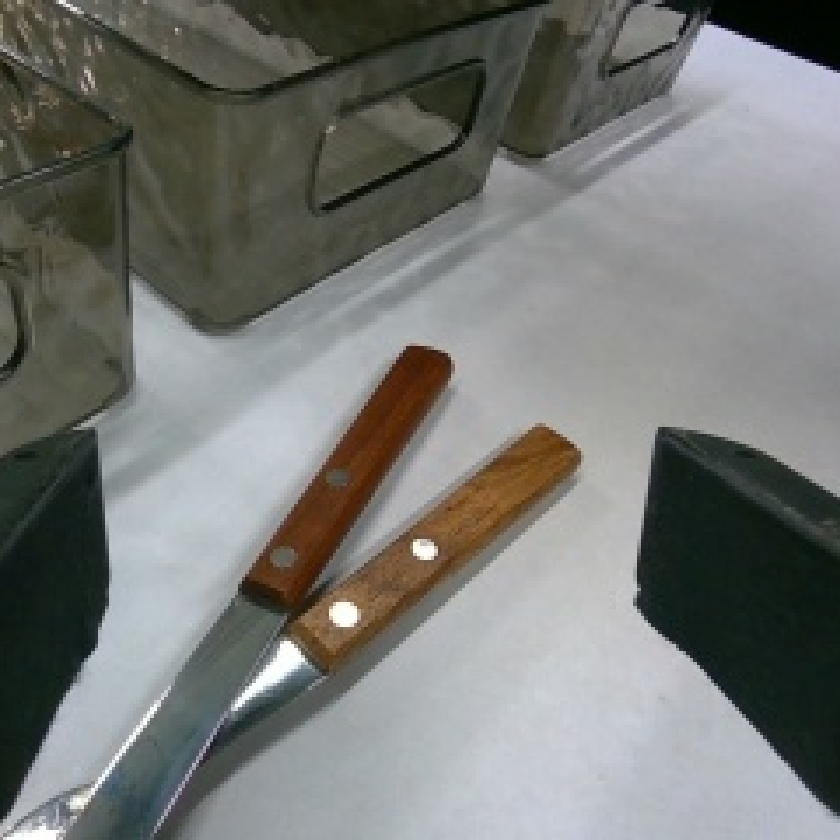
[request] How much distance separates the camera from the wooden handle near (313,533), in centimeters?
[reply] ~17.3 centimeters
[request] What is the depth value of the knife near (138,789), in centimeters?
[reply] ~13.7 centimeters
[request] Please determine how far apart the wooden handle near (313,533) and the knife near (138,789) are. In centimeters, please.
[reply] ~6.3 centimeters
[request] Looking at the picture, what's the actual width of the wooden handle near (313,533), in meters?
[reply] ~0.014 meters
